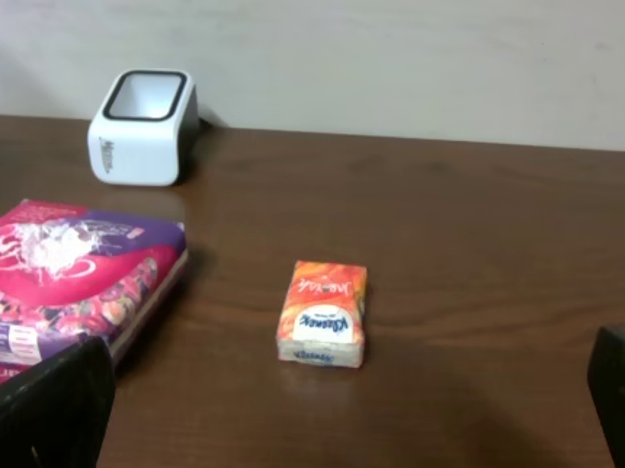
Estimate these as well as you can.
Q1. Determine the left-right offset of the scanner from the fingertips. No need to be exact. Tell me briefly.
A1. Around 8 inches left.

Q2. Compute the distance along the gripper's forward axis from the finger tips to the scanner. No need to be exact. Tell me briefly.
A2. I'd say 14 inches.

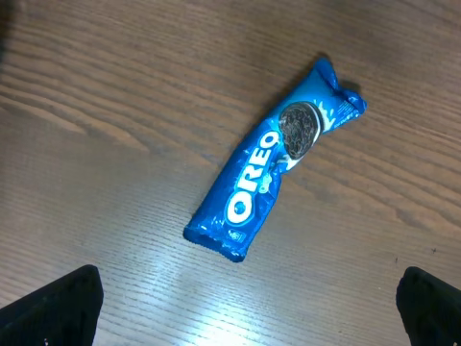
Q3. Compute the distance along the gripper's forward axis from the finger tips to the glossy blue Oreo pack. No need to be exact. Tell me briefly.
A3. I'd say 7 inches.

